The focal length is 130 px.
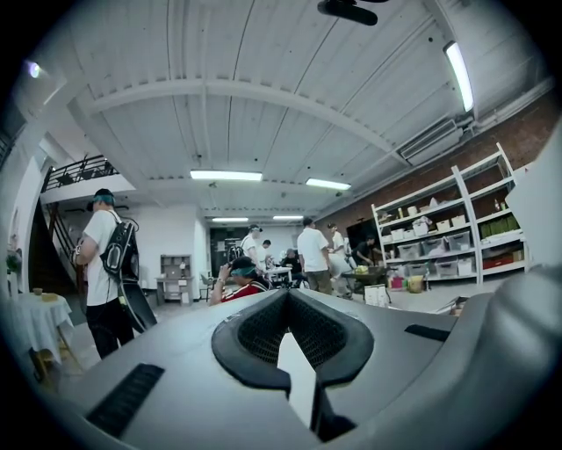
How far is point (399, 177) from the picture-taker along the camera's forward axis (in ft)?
8.76

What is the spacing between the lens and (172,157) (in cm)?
183.8

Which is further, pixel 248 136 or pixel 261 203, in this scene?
pixel 261 203

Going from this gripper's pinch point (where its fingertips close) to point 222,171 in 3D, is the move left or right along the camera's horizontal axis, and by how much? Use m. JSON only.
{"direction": "left", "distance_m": 1.007}

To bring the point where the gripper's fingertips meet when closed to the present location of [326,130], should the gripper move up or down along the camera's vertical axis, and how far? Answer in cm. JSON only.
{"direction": "up", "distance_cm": 155.1}

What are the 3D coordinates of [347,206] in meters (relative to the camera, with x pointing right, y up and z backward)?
(2.221, 0.598, -4.351)

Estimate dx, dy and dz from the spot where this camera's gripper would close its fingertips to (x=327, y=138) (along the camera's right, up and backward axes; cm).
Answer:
(74.0, 151.4, -188.8)

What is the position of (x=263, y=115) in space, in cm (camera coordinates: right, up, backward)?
(-26.8, 146.9, -151.0)

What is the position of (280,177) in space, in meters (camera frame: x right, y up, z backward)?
(-0.071, 1.087, -3.087)

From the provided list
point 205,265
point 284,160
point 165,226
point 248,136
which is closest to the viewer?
point 248,136

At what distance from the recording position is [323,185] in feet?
9.27

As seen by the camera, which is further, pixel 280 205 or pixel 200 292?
pixel 280 205

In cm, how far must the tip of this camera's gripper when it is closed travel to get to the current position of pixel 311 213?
543.5

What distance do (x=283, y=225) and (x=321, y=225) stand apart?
164.5cm

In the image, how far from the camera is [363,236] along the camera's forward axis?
11.754 feet

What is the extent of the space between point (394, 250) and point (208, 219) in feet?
19.94

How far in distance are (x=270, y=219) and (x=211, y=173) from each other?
329.9 centimetres

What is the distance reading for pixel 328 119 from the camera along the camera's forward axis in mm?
1449

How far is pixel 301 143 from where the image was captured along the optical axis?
2.09 metres

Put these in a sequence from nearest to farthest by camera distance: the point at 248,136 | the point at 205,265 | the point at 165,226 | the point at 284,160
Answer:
the point at 248,136 < the point at 284,160 < the point at 165,226 < the point at 205,265

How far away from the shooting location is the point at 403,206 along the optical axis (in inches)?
100.53

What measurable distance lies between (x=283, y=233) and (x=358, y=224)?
9.000ft

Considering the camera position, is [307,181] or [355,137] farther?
[307,181]

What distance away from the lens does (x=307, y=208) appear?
5.48 m

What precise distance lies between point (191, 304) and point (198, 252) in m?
1.60

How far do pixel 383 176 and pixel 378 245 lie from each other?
192.1 centimetres

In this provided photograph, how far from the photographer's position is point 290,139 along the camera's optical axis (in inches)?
78.05
